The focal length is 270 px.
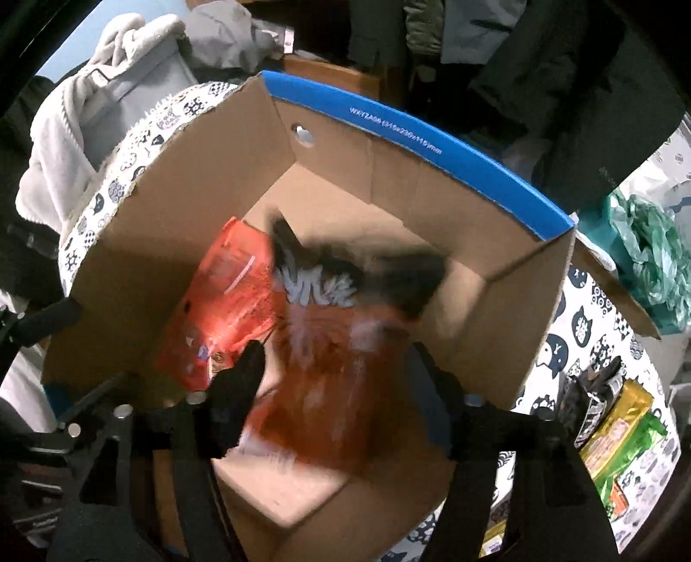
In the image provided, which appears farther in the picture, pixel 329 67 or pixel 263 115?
pixel 329 67

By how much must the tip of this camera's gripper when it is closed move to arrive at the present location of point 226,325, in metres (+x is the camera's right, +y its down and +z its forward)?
(-0.074, -0.005, 0.040)

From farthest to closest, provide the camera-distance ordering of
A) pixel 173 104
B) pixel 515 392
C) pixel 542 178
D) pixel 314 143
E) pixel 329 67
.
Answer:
pixel 329 67 > pixel 173 104 > pixel 542 178 > pixel 314 143 > pixel 515 392

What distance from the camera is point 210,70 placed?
0.443 m

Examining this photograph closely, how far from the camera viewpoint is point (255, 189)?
8.94 inches

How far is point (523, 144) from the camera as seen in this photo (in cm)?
35.3

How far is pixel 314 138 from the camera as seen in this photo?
0.188 m

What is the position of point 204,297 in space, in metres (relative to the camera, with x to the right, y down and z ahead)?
(-0.099, 0.013, 0.186)

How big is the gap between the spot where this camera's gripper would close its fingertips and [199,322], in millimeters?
110

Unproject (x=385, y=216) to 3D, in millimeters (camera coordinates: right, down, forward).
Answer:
(43, -54, 219)

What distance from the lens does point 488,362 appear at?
11.5cm

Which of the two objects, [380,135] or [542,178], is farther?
[542,178]

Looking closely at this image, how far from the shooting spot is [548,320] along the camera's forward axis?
8.2 cm

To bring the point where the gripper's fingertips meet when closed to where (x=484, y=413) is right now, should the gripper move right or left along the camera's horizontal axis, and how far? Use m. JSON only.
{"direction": "right", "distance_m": 0.045}

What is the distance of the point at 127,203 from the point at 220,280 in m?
0.092

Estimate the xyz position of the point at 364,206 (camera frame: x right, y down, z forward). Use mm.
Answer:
(26, -64, 225)

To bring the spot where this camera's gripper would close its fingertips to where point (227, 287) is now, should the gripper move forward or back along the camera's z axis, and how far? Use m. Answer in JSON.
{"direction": "forward", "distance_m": 0.058}

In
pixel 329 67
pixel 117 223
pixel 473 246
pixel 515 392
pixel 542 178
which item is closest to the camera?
pixel 515 392

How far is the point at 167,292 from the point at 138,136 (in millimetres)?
295

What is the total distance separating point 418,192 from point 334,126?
7.2cm

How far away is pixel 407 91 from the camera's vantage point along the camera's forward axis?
52.3cm

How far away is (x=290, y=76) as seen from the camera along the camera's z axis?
137 mm

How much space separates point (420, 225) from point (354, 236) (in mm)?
55

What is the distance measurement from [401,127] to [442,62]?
0.315 metres

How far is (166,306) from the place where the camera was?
0.207 meters

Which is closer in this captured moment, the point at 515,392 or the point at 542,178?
the point at 515,392

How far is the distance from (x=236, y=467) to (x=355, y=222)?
0.773 feet
